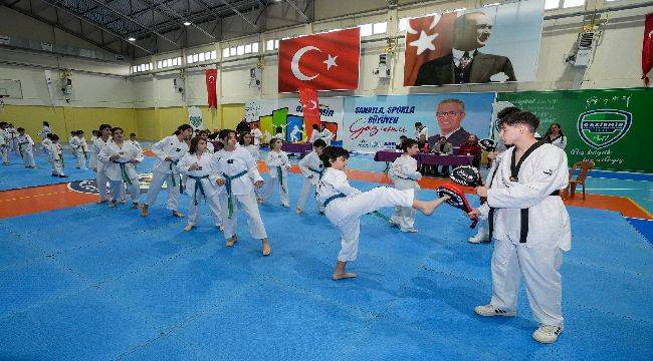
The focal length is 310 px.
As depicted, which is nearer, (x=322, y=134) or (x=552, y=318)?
(x=552, y=318)

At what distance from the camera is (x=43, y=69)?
23125 millimetres

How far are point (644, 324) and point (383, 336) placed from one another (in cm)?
265

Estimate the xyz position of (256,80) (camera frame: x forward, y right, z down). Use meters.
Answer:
(20.58, -4.64, -6.65)

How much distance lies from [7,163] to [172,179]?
12.1m

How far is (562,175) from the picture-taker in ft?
8.16

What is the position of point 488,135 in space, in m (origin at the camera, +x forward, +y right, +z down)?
(13.63, 7.15, -1.97)

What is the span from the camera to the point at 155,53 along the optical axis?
2670cm

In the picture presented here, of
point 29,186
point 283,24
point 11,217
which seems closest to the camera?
point 11,217

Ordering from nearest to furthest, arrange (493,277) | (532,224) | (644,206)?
(532,224)
(493,277)
(644,206)

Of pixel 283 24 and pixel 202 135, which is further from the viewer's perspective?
pixel 283 24

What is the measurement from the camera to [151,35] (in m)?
26.7

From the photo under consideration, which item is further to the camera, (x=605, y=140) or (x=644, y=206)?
(x=605, y=140)

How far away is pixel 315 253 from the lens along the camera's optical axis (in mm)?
4727

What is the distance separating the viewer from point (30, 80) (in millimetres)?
22625

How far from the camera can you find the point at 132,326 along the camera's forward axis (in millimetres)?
2939

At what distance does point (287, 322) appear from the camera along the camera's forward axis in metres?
3.04

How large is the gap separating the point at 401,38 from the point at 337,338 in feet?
51.4

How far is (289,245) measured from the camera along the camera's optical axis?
16.5 feet

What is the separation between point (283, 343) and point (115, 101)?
32710 millimetres

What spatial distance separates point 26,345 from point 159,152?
157 inches

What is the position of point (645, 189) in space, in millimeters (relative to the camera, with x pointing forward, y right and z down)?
(9711, 10011, 268)

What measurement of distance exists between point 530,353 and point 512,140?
6.05 ft
